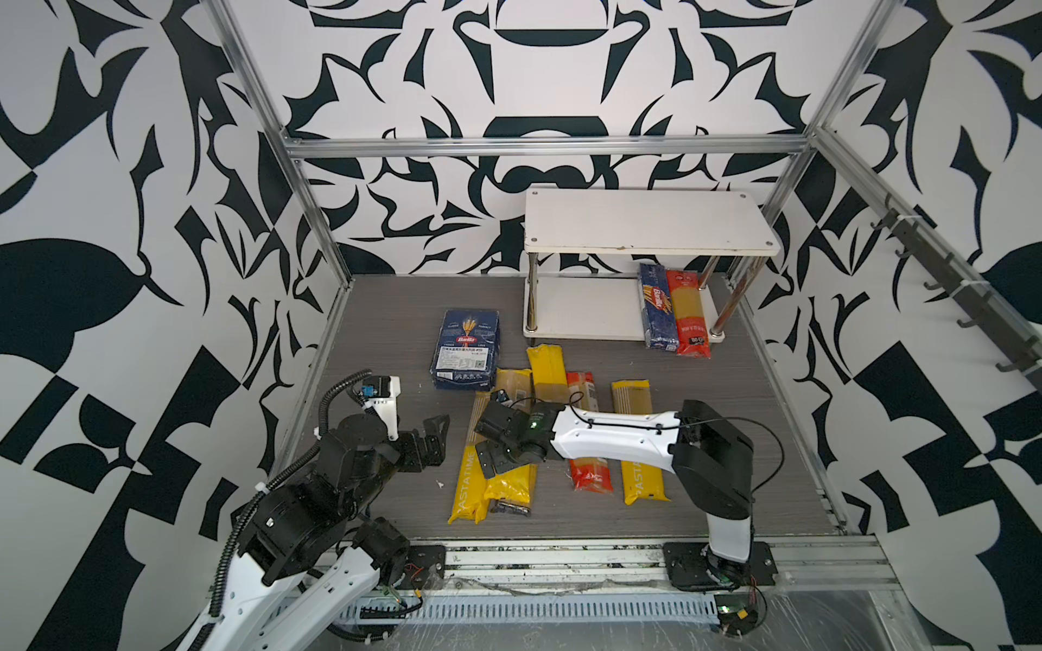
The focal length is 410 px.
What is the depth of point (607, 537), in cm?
78.5
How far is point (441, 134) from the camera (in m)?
0.946
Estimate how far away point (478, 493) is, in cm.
79.5
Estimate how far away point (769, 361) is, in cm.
109.9
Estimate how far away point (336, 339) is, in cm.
112.6
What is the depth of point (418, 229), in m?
1.147
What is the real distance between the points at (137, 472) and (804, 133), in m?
1.411
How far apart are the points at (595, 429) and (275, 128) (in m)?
0.933
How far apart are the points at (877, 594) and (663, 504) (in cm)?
37.5
